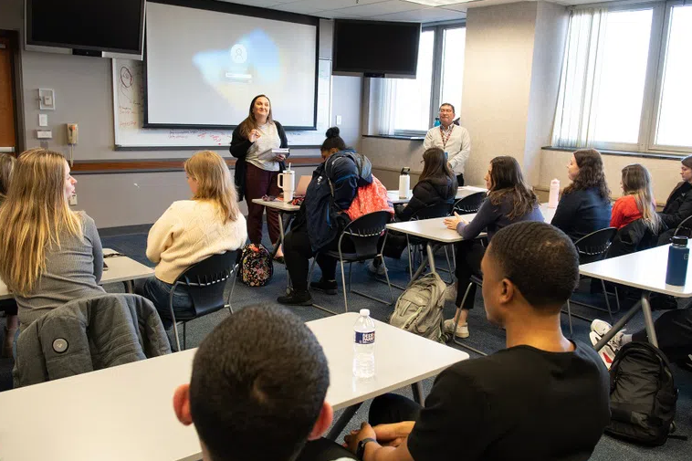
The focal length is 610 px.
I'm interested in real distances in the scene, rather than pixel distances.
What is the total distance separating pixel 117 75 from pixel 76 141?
2.69 feet

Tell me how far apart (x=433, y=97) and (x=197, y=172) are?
5.69 metres

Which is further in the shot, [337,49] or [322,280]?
[337,49]

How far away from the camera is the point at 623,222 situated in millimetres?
4335

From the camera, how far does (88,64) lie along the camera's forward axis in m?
6.18

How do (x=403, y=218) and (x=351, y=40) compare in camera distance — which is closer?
(x=403, y=218)

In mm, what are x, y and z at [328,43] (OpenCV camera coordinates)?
(-235, -2470, 8064)

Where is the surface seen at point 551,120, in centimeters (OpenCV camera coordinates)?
(228, -122, 678)

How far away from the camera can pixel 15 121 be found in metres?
6.00

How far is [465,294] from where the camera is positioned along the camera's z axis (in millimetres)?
3850

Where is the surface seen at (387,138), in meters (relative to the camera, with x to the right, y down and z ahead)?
(0.57, -1.27, 8.42)

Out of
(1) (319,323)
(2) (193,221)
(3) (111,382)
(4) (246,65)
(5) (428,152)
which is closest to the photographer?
(3) (111,382)

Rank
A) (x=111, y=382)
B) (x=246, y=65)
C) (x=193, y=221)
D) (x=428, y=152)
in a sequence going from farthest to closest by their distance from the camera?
(x=246, y=65) → (x=428, y=152) → (x=193, y=221) → (x=111, y=382)

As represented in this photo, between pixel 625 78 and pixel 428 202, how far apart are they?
3.06 m

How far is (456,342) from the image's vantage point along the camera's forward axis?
12.6 ft

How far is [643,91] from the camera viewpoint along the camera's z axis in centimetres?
614

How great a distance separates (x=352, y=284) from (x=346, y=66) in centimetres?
353

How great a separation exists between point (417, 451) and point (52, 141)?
589cm

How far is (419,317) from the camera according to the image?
3.63 m

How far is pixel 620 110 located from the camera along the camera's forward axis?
6.32m

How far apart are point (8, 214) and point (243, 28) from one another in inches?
215

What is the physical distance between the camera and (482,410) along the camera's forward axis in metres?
1.16

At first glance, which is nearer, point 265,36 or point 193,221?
point 193,221
